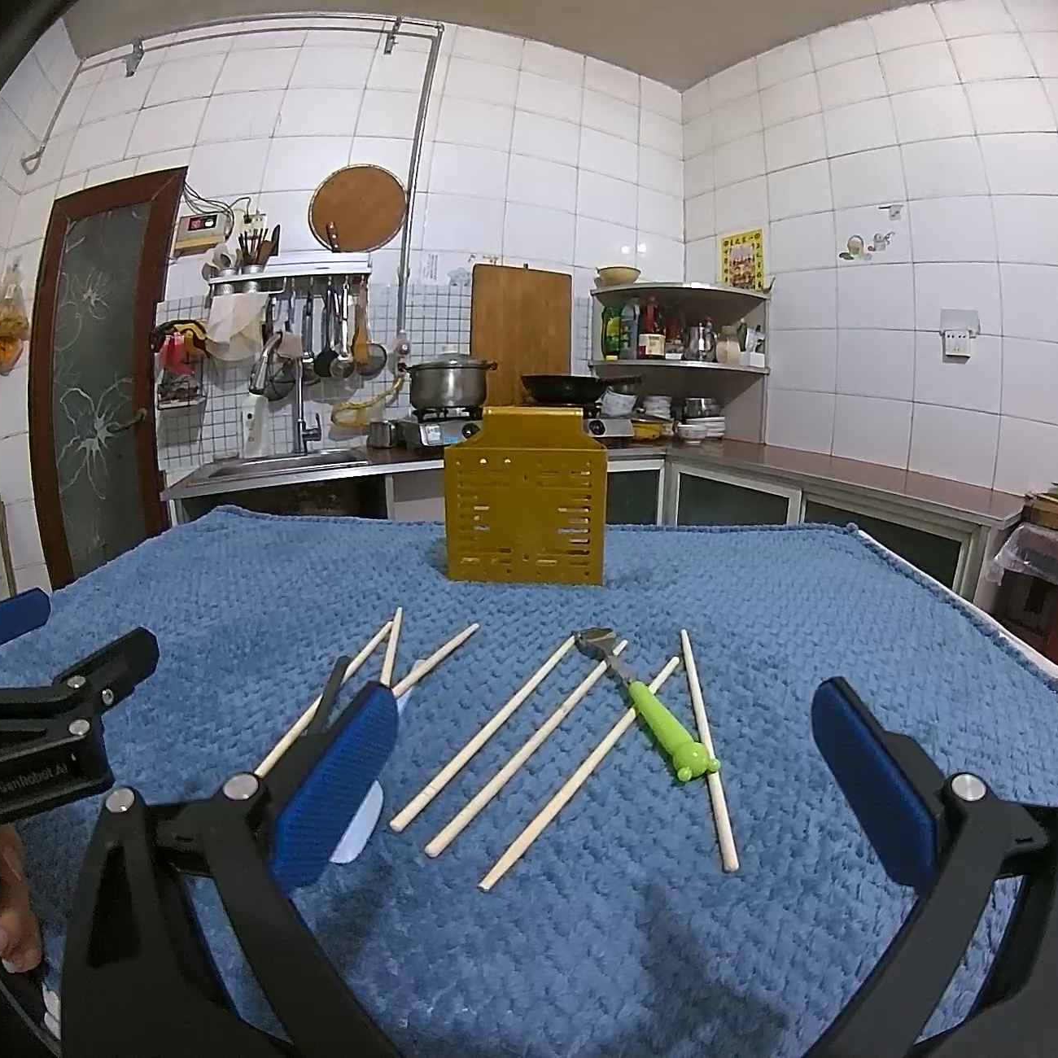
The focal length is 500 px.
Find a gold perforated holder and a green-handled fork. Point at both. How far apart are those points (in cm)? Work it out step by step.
Gold perforated holder: pixel (526, 509), depth ≈ 45.8 cm
Green-handled fork: pixel (666, 729), depth ≈ 25.1 cm
Gap in the image plane ≈ 16.4 cm
Depth gap = 45.8 − 25.1 = 20.7 cm
Distance = √(gap in the image plane² + depth gap²) = √(16.4² + 20.7²) = 26.4 cm
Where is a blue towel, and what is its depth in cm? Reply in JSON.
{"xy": [764, 587], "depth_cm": 48.8}
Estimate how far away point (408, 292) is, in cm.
158.2
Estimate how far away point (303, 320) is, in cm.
137.2
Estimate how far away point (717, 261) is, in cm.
202.9
